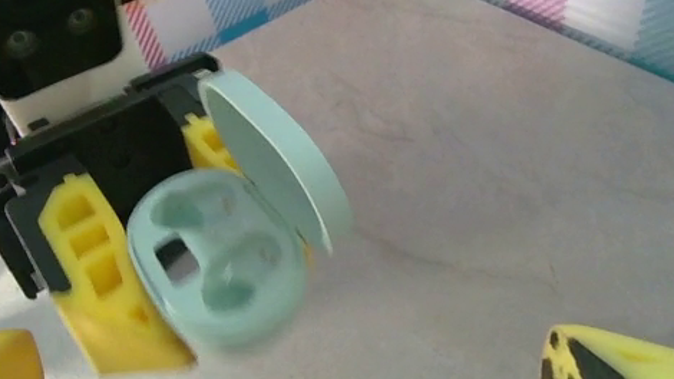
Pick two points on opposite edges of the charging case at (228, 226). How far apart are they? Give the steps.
True size ≈ 5.8 cm
Edge pixels: (168, 321), (296, 122)
Apparent size = √((296 − 168)² + (321 − 122)²) = 237 px
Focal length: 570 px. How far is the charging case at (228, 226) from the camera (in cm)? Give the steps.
Distance = focal length × true size ÷ apparent size = 570 × 5.8 ÷ 237 = 13.9 cm
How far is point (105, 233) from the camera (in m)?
0.16
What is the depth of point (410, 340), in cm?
42.6
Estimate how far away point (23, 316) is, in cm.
52.1
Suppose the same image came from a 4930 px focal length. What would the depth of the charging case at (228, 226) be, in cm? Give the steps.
Distance = focal length × true size ÷ apparent size = 4930 × 5.8 ÷ 237 = 120.6 cm
